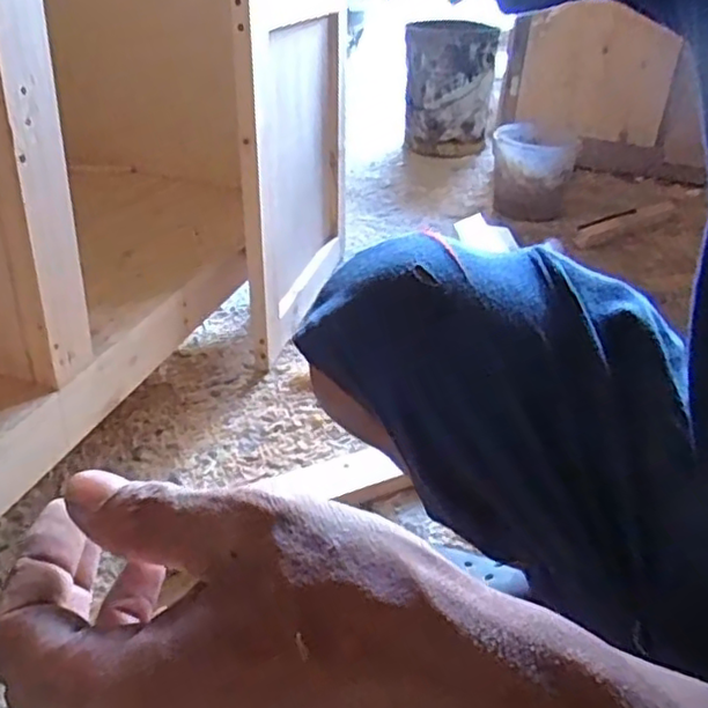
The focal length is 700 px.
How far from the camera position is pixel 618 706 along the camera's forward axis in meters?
0.154

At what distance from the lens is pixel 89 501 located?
203mm

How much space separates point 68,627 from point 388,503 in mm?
666

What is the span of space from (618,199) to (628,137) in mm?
176

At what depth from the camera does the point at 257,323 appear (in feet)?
3.372

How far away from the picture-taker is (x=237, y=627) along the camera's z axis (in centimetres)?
15.7

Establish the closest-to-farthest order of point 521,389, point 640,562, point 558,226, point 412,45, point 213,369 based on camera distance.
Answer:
point 640,562, point 521,389, point 213,369, point 558,226, point 412,45

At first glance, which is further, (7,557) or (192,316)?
(192,316)

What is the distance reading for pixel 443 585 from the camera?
16.5 centimetres

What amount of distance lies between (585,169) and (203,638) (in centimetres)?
201.7

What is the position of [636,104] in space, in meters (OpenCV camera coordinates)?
(0.784, -0.691, 1.943)

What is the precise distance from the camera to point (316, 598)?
0.160 metres

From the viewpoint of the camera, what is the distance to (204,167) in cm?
128.5

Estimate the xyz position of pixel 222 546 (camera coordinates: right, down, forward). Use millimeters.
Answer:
(-33, 48, 175)

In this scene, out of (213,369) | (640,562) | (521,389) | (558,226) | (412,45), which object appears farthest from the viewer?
(412,45)

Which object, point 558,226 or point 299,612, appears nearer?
point 299,612

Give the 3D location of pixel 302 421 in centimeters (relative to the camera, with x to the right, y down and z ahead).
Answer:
(-7.1, 9.3, 96.4)

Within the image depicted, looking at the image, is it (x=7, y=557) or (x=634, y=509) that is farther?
(x=7, y=557)

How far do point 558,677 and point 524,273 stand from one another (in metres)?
0.270

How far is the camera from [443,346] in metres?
0.389

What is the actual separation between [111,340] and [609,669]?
0.728 meters

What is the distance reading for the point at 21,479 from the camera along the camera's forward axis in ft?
2.264
